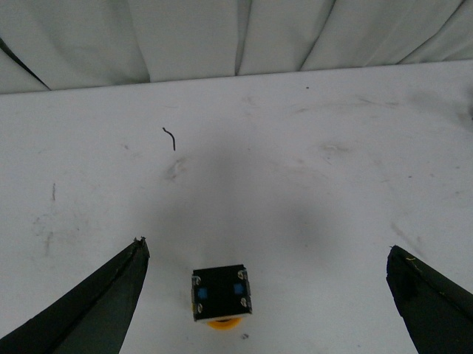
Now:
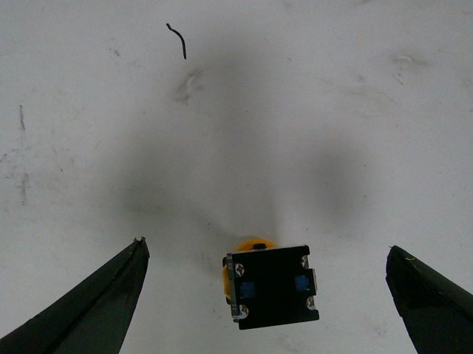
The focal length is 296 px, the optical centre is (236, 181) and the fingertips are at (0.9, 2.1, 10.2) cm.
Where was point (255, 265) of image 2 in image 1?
[208, 277]
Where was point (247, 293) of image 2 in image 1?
[202, 296]
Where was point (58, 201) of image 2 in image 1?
[72, 252]
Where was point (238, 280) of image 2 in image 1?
[196, 287]
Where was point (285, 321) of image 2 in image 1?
[227, 314]
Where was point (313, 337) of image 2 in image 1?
out of view
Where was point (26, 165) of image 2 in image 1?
[52, 226]
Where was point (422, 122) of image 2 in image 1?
[347, 190]
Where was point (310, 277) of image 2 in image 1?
[244, 285]
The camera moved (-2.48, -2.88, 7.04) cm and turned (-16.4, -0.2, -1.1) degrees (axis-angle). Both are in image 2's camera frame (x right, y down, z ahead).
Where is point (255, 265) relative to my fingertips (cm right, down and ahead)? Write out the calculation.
In image 1: (208, 277)
Lens distortion: small
Corrected for the turn = (208, 277) rotated by (16.4, 0.2, 1.1) degrees = (209, 189)
Disparity in y = 189 - 265 = -76 px
Pixels from centre = 189 - 181 = 8 px
Depth = (focal length × move down - pixels from centre × move ahead) / disparity = (296 × (-2.88) - 8 × 7.04) / (-76) = (-852.48 - 56.32) / (-76) = -908.8 / (-76) = 12.0 cm
Right of the camera = (x - centre x) × depth / focal length = (255 - 236) × 12.0 / 296 = 0.8 cm
Down from the camera = (y - centre y) × depth / focal length = (265 - 181) × 12.0 / 296 = 3.4 cm
From the fingertips = (right, down, depth) - fingertips = (0.8, 3.4, 12.0) - (0.9, 2.1, 10.2) = (-0.1, 1.3, 1.8) cm
Would the fingertips close on that exact spot? no
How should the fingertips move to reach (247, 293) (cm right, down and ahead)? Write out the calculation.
In image 1: (202, 296)
Lens distortion: small
Corrected for the turn = (202, 296) rotated by (16.4, 0.2, 1.1) degrees = (204, 205)
Disparity in y = 205 - 293 = -88 px
Pixels from centre = 205 - 181 = 24 px
Depth = (focal length × move down - pixels from centre × move ahead) / disparity = (296 × (-2.88) - 24 × 7.04) / (-88) = (-852.48 - 168.96) / (-88) = -1021.44 / (-88) = 11.6 cm
Right of the camera = (x - centre x) × depth / focal length = (247 - 236) × 11.6 / 296 = 0.4 cm
Down from the camera = (y - centre y) × depth / focal length = (293 - 181) × 11.6 / 296 = 4.4 cm
From the fingertips = (right, down, depth) - fingertips = (0.4, 4.4, 11.6) - (0.9, 2.1, 10.2) = (-0.5, 2.3, 1.4) cm
Would the fingertips close on that exact spot? no
